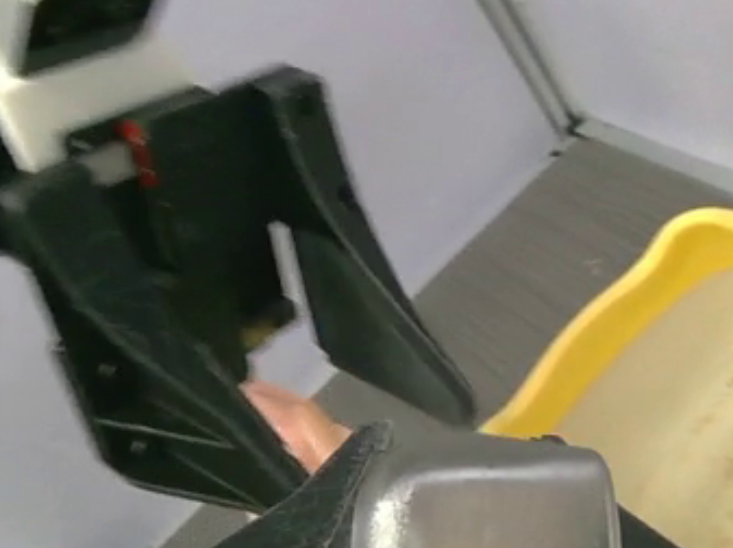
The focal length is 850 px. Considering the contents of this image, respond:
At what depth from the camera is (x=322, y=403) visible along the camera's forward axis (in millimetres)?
852

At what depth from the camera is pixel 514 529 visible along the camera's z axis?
0.264 ft

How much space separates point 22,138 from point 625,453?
1.479 ft

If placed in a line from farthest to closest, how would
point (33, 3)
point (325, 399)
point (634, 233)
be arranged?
point (325, 399)
point (634, 233)
point (33, 3)

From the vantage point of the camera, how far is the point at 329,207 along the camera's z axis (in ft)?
0.916

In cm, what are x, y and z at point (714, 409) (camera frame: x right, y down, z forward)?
(24.5, 9.5, 57.1)

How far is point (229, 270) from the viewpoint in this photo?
0.958ft

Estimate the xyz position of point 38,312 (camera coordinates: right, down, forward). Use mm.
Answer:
(-291, 36, 803)

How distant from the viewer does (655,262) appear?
0.503m

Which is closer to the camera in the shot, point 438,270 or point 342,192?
point 342,192

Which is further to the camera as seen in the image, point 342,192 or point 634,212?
point 634,212

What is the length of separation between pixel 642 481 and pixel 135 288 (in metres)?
0.437

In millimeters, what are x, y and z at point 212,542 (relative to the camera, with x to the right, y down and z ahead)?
(-145, 256, 814)

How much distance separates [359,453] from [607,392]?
464 mm

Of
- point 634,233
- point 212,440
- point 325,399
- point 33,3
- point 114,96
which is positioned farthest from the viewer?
point 325,399

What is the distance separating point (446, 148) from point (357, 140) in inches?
3.99

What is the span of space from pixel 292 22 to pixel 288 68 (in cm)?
53.4

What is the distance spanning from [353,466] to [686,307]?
48.7cm

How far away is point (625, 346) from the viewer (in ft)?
1.806

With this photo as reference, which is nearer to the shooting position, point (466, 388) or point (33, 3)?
point (33, 3)

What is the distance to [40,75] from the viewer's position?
0.265 meters

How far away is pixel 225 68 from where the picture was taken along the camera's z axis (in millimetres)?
791

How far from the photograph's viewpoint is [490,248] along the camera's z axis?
84.9 centimetres
